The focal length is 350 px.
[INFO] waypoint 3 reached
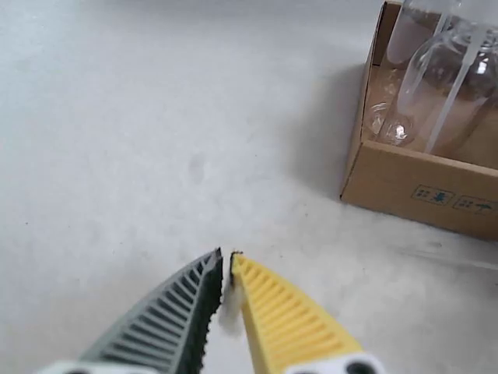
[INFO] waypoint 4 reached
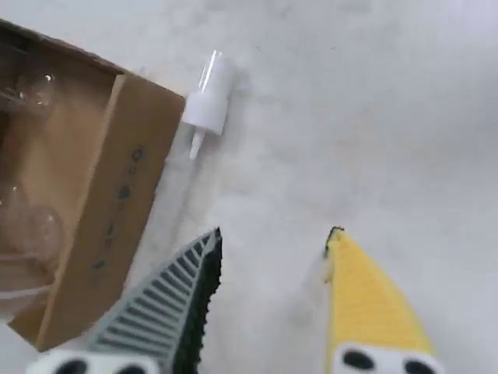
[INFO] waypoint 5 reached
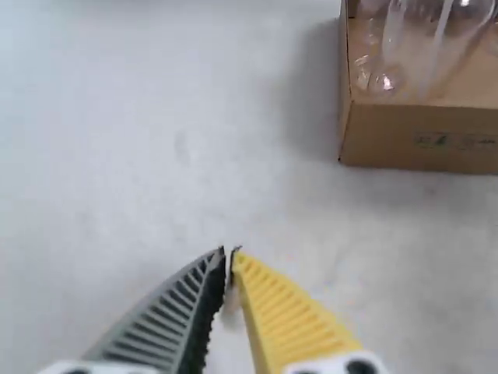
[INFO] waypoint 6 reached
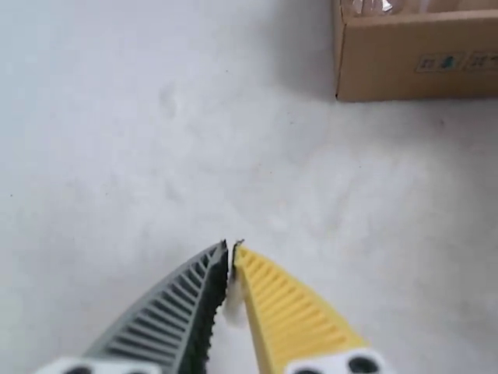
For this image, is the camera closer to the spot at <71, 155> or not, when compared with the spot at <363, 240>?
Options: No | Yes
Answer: No
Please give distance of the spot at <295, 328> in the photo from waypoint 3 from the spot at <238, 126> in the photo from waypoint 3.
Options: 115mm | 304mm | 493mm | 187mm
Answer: 187mm
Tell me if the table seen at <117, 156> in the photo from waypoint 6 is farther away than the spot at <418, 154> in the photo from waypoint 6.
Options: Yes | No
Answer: Yes
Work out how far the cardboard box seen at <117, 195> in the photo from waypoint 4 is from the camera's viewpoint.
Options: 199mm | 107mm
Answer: 199mm
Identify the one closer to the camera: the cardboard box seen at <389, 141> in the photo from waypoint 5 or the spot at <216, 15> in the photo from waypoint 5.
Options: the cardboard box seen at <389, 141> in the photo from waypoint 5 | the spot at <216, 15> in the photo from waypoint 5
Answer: the cardboard box seen at <389, 141> in the photo from waypoint 5
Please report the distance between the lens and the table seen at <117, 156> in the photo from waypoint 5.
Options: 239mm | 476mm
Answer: 239mm
